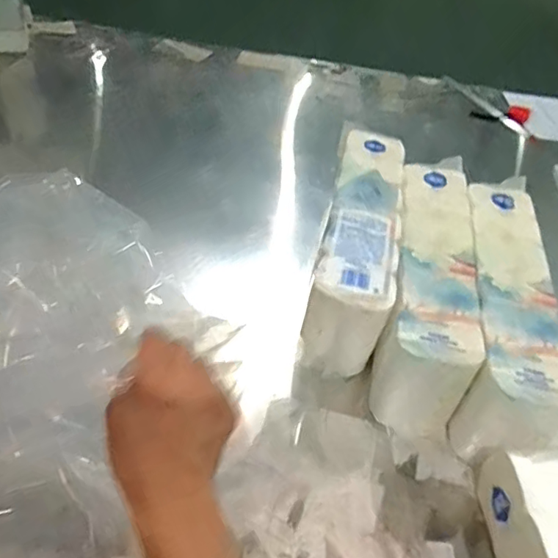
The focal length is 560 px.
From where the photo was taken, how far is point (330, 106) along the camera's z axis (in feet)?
4.180

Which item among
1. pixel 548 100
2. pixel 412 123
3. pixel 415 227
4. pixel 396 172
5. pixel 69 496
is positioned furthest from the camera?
pixel 548 100

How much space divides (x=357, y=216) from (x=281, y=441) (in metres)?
0.298

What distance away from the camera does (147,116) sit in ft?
3.834

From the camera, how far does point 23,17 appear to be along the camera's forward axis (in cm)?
121.1

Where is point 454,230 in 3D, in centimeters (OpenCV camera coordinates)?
(23.3, -6.5, 74.3)

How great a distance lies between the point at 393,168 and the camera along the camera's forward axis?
2.714ft

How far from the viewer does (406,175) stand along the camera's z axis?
2.685 feet

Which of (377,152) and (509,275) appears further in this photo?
(377,152)

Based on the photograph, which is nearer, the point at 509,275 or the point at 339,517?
the point at 339,517

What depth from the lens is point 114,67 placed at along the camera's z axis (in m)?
1.277

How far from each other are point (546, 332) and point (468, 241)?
16.4 centimetres

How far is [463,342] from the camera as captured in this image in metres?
0.587

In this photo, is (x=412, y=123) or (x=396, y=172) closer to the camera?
(x=396, y=172)

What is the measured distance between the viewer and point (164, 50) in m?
1.319

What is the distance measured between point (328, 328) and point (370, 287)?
69 millimetres

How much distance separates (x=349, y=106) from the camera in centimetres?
123.6

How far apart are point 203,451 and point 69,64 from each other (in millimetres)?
1191

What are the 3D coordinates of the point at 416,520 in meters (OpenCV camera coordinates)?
(0.142, 0.250, 0.577)

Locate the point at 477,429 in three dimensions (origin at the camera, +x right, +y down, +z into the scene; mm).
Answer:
(215, 163, 604)

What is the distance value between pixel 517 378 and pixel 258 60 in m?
1.023

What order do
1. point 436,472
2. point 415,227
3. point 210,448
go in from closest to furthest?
point 210,448 → point 436,472 → point 415,227

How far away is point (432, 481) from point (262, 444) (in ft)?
0.629
